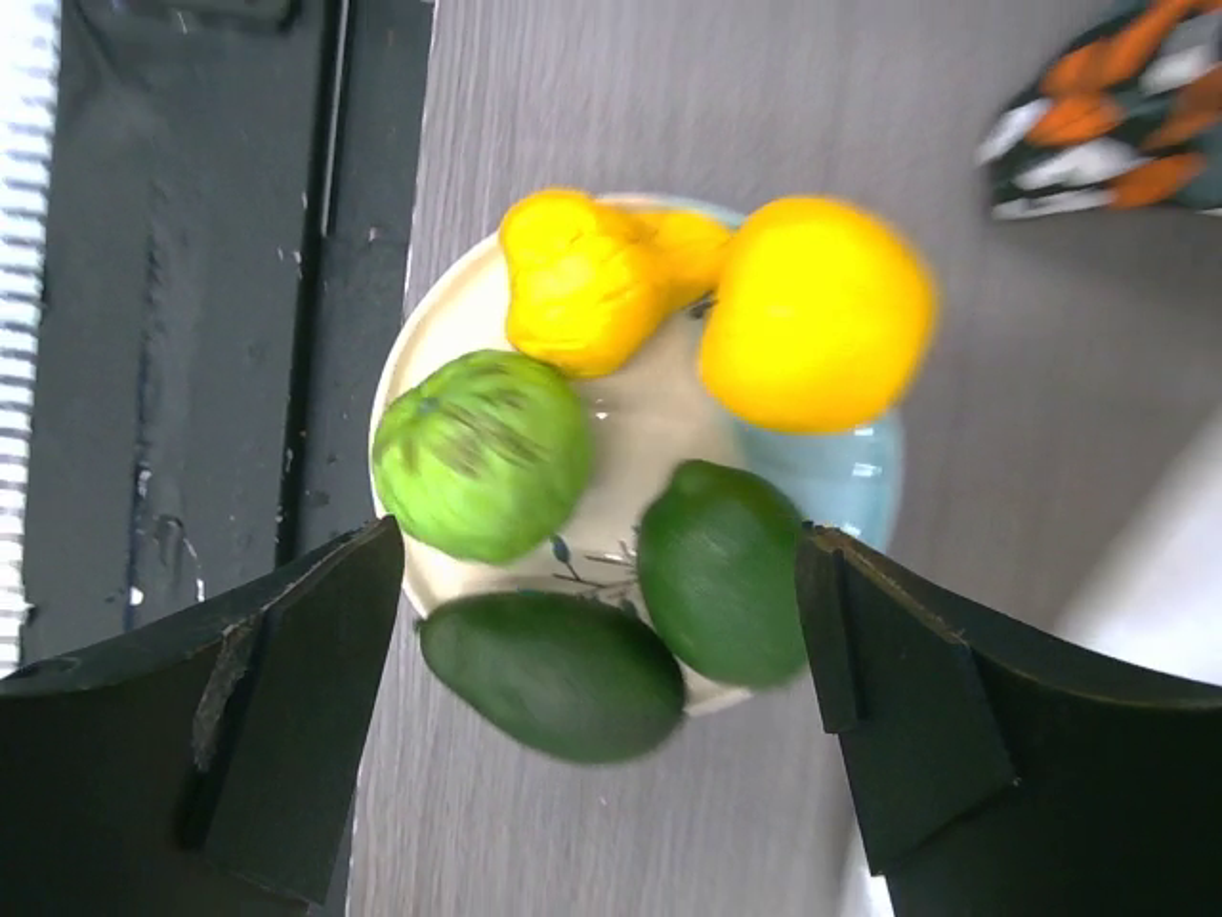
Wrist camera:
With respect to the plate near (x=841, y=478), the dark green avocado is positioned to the left in the frame.
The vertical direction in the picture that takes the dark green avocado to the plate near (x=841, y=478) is up.
